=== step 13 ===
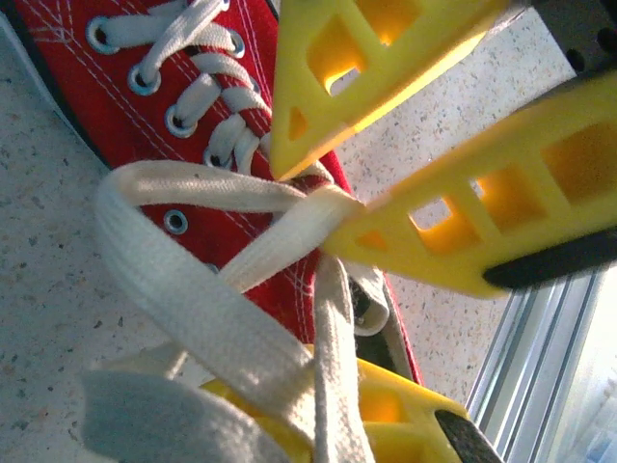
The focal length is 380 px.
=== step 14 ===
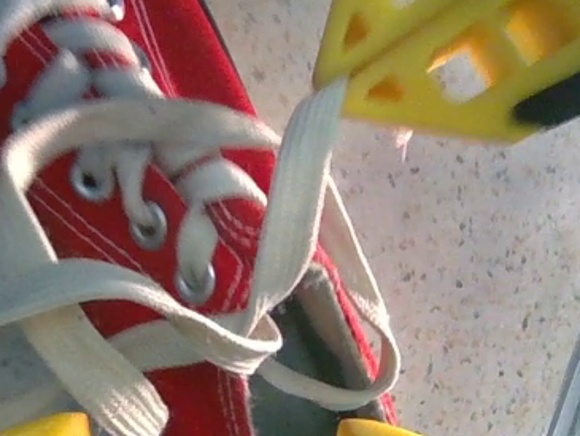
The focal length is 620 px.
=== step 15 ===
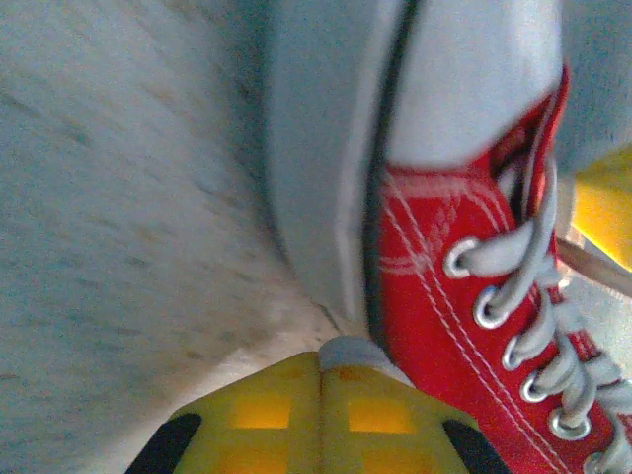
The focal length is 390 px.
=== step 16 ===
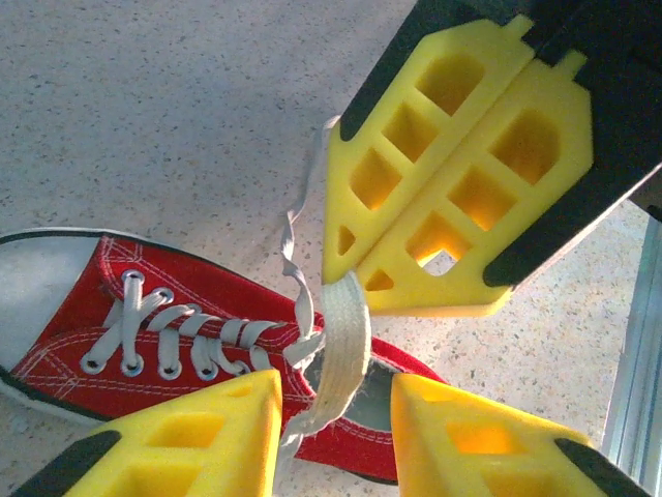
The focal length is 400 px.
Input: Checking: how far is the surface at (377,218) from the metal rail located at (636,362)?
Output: 324 mm
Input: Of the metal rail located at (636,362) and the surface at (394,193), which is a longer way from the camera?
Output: The metal rail located at (636,362)
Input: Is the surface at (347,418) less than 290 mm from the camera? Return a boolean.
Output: True
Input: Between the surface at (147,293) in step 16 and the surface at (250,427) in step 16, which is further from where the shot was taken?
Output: The surface at (147,293) in step 16
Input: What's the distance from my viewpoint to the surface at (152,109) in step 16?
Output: 282 mm
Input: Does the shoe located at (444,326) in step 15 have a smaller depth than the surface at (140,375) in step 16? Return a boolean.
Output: True
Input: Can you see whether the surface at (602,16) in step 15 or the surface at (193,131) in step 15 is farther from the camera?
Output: The surface at (602,16) in step 15
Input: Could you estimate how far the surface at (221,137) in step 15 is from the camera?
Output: 86 mm
